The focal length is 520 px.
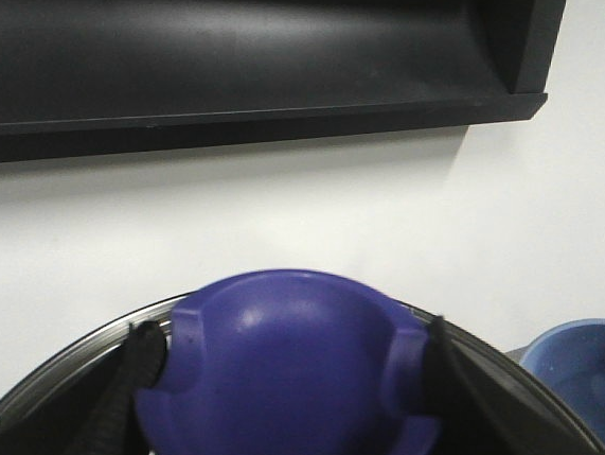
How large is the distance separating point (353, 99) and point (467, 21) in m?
0.14

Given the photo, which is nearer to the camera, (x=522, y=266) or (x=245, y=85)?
(x=245, y=85)

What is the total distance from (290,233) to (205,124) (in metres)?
0.16

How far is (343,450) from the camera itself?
0.09m

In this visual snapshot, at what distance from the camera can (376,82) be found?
1.257 feet

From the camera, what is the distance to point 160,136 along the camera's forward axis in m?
0.31

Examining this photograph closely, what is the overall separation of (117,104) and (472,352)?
24.4 centimetres

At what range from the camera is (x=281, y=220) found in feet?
1.46

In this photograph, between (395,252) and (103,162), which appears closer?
(103,162)

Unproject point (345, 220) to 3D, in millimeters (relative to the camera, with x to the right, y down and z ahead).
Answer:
(40, -7, 476)

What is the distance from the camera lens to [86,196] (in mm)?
365

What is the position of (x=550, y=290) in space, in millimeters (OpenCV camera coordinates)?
(300, 75, 644)

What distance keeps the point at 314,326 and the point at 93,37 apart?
0.859 feet

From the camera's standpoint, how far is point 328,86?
36.5 cm

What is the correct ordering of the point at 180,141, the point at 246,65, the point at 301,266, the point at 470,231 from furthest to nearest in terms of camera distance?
the point at 470,231 > the point at 301,266 > the point at 246,65 > the point at 180,141

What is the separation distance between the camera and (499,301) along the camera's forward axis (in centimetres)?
61.0

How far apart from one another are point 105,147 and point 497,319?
49.4cm

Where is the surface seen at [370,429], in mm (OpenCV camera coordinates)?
(12, 37, 97)

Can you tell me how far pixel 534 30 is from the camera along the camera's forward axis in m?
0.40

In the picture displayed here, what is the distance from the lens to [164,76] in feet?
1.03

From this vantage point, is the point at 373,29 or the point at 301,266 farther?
the point at 301,266

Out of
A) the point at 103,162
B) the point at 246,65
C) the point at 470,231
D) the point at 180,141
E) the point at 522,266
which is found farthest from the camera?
the point at 522,266

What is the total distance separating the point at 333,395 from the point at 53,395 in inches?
2.54
